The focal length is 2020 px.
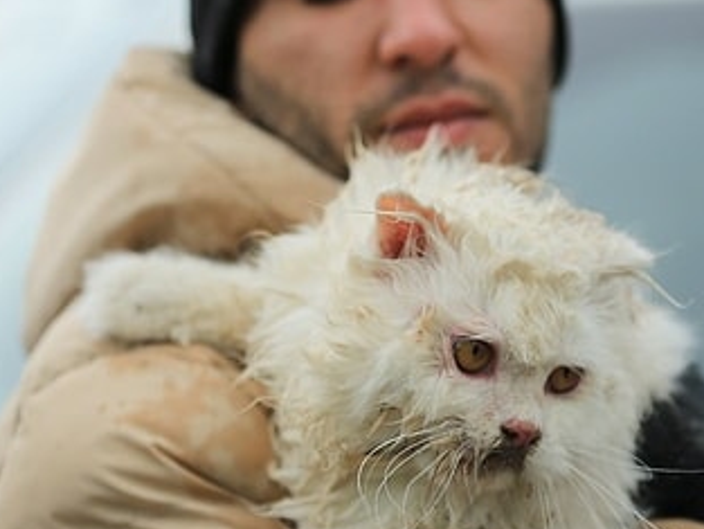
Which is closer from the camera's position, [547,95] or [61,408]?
[61,408]

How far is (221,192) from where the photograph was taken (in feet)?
6.77

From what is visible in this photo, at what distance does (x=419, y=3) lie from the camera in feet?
7.35

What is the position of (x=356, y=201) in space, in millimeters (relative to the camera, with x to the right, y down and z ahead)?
(4, -57, 1828)

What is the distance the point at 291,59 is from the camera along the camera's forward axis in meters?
2.29

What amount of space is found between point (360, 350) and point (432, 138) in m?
0.34

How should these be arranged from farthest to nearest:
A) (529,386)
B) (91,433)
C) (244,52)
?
(244,52)
(91,433)
(529,386)

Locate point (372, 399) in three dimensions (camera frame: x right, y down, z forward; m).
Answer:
(0.02, 0.11, 1.60)

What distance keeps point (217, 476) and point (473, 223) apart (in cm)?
41

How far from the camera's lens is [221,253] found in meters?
2.07

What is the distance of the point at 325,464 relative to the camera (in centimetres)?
171

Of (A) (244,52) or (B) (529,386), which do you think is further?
(A) (244,52)

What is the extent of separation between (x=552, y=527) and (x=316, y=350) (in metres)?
0.24

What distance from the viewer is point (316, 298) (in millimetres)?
1759

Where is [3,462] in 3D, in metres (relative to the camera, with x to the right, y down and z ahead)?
(-0.35, 0.20, 2.04)

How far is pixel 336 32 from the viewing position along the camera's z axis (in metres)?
2.26

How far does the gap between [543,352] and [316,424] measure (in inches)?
8.7

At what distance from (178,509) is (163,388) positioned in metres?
0.12

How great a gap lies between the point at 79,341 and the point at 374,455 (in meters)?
0.49

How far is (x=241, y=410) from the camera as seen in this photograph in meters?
1.89

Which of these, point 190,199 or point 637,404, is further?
point 190,199

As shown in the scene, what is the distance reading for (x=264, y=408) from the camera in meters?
1.91

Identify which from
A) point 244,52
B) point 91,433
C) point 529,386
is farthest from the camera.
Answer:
point 244,52
